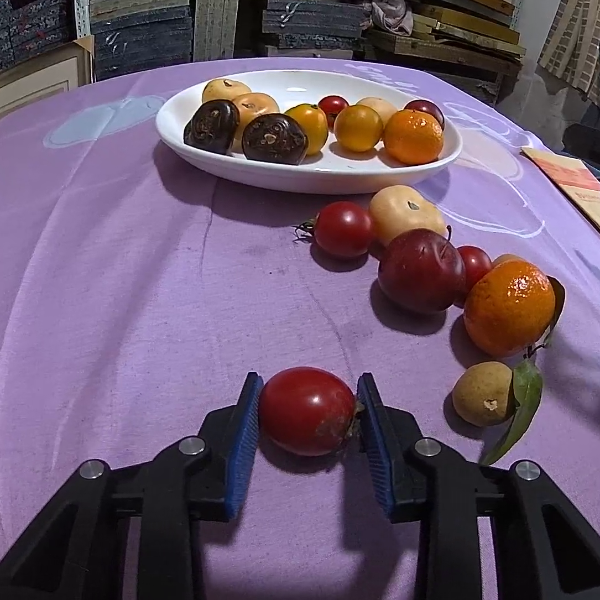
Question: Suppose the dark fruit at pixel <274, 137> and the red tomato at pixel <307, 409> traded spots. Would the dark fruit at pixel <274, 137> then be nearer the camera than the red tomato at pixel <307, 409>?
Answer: yes

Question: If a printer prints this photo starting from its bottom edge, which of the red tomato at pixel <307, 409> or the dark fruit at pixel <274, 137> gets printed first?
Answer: the red tomato

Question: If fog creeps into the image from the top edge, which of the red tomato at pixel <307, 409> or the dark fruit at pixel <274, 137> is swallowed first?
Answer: the dark fruit

